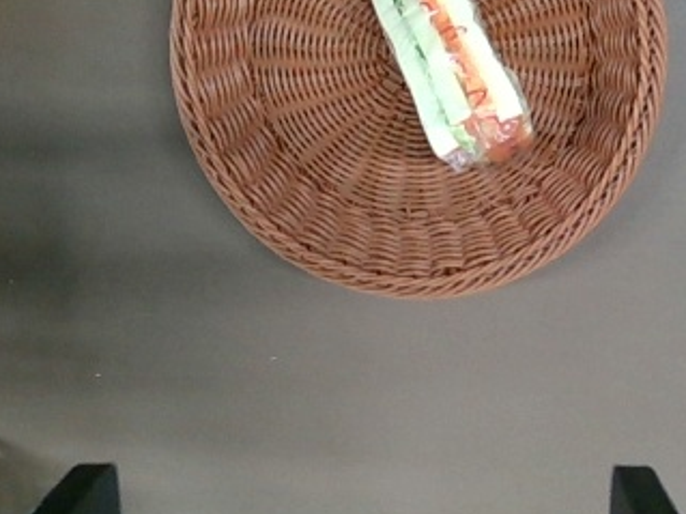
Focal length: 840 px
**Question:** Checking: how far is point (140, 327) from my camera right now? Tell me briefly.
**Answer:** Its depth is about 63.5 cm.

**Question:** What's the depth of point (629, 457) in this frame? Tell me briefly.
**Answer:** 60.6 cm, roughly.

**Question:** Looking at this photo, what's the depth of point (170, 97)? Tell me briefly.
**Answer:** It's about 57.3 cm away.

**Question:** I want to know how far point (69, 368) is from point (629, 457). Tell me briefly.
**Answer:** Looks like 42.3 cm.

**Question:** What's nearer the camera in this picture, point (338, 110) or point (69, 368)? Tell me briefly.
**Answer:** Point (338, 110), I think.

